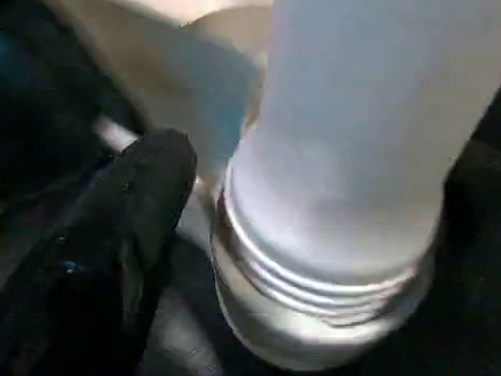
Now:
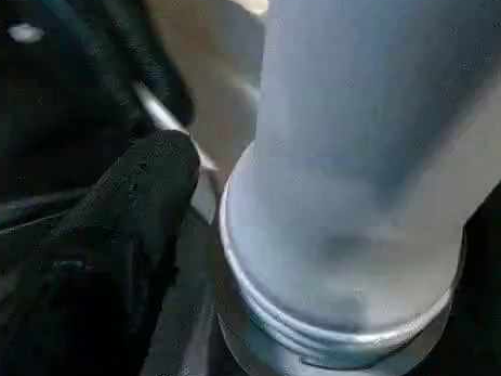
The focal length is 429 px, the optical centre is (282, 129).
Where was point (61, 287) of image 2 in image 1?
on the gripper
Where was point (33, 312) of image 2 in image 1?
on the gripper
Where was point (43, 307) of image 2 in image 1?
on the gripper
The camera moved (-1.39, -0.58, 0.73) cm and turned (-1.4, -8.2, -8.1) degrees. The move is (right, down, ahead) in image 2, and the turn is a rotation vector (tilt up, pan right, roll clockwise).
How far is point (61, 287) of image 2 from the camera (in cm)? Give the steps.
In image 1: it moves with the camera, so can't triangulate
Depth ≈ 5.9 cm
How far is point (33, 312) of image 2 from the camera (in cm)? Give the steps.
In image 1: it moves with the camera, so can't triangulate
Depth ≈ 5.6 cm
